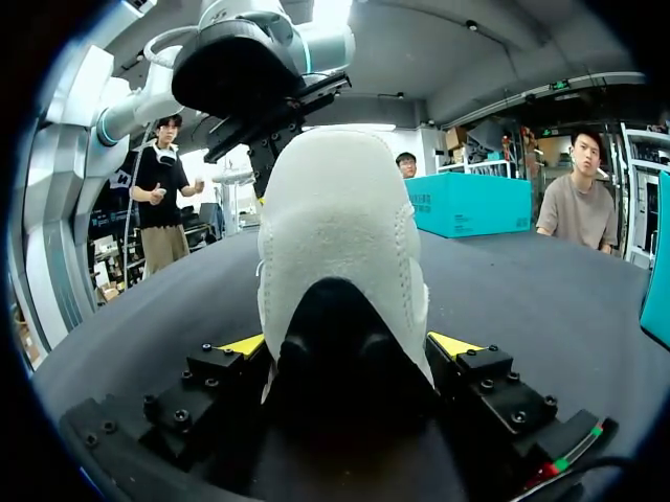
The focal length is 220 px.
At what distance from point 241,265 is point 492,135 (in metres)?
3.73

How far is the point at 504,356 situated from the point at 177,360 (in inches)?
7.86

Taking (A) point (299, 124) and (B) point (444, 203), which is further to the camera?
(B) point (444, 203)

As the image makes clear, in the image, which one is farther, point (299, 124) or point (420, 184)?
point (420, 184)

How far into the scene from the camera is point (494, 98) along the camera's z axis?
2554 mm

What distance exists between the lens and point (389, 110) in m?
4.42

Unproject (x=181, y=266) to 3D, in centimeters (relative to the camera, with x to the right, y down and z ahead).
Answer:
(-38.9, 2.0, 39.5)

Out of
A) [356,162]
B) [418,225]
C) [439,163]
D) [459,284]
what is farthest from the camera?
[439,163]

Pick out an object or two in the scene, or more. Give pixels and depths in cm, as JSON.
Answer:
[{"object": "shoe", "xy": [340, 230], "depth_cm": 6.8}]

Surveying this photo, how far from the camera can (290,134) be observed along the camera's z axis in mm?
132

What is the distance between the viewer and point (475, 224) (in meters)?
0.43

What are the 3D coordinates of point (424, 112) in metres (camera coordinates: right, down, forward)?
(1.838, -3.661, 4.458)

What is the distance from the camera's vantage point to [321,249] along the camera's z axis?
69 millimetres

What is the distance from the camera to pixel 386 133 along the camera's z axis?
15.326ft

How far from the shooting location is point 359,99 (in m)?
4.26

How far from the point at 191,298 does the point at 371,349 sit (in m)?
0.27

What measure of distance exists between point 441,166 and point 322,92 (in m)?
5.38

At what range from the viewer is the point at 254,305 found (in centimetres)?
20.5
